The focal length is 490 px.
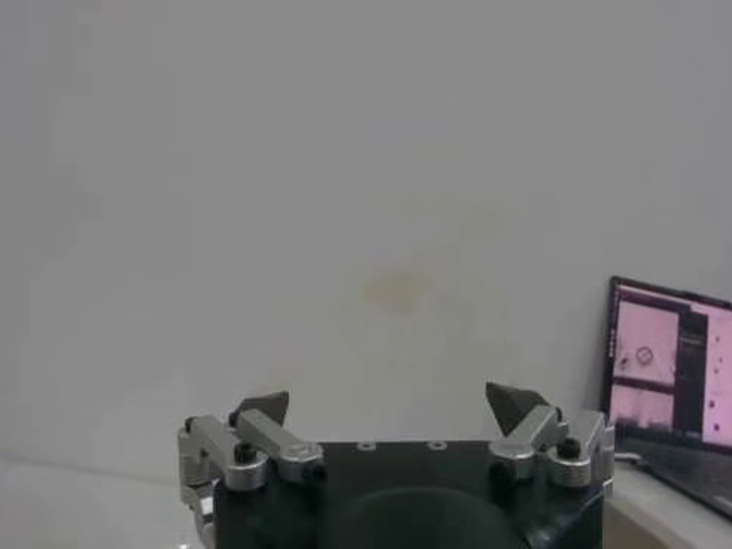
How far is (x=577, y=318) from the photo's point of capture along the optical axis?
2.521 feet

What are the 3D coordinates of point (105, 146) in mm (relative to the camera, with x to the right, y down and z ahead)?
(-347, -169, 653)

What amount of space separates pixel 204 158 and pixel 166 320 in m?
0.22

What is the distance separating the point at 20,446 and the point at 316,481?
66.1 centimetres

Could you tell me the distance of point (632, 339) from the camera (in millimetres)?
763

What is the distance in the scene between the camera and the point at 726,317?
805 millimetres

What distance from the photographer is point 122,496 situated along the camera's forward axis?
59.4 centimetres

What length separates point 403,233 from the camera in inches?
28.07

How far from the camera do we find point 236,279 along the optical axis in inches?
26.42

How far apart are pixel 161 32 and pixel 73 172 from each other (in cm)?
22.1

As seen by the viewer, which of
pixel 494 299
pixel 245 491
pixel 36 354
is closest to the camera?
pixel 245 491

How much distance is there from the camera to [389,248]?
0.71 metres

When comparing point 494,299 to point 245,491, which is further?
point 494,299

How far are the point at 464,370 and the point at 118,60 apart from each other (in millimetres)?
644

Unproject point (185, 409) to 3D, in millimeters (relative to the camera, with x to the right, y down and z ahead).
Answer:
(-244, 182, 659)

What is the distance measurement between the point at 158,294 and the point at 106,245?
3.71 inches

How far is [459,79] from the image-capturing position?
2.388 ft

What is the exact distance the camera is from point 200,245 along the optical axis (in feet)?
2.18

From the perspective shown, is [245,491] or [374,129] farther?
[374,129]

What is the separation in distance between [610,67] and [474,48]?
0.23 meters

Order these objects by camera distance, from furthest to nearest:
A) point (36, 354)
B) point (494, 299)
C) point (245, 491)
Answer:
point (494, 299)
point (36, 354)
point (245, 491)

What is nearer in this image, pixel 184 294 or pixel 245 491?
pixel 245 491

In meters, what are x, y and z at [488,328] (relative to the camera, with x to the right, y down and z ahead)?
(0.184, 0.082, 0.740)
